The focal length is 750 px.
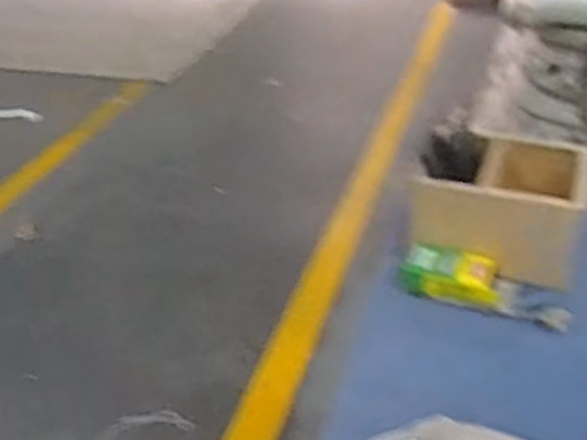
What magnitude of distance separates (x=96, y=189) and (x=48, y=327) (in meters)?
0.807

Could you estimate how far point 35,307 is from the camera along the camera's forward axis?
2241mm

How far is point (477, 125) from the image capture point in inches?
110.53

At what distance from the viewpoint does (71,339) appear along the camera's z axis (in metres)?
2.145

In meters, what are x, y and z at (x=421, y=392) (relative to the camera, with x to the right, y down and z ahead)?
(0.151, 0.204, 0.890)

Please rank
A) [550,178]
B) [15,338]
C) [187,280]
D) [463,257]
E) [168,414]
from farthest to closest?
[187,280] → [15,338] → [168,414] → [550,178] → [463,257]

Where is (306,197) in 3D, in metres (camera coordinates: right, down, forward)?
(0.046, -0.081, 2.740)

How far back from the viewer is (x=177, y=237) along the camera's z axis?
2599mm

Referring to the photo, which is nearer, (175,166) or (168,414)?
(168,414)

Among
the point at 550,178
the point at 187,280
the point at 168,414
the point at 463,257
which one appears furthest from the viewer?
the point at 187,280

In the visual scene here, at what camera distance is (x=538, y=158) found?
1.141 metres

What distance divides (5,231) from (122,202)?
16.91 inches

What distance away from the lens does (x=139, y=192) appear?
2.685m

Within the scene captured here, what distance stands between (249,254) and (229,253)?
2.70 inches

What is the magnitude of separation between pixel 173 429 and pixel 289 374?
33.3 centimetres

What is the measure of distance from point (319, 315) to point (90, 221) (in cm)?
97.9

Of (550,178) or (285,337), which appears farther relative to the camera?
(285,337)

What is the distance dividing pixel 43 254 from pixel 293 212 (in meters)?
0.891

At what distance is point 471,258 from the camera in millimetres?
1029

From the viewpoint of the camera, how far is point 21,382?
196.5 cm

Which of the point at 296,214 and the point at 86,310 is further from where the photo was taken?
the point at 296,214

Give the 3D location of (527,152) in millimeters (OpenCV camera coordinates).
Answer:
(349, -101, 1142)

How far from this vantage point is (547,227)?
3.318ft
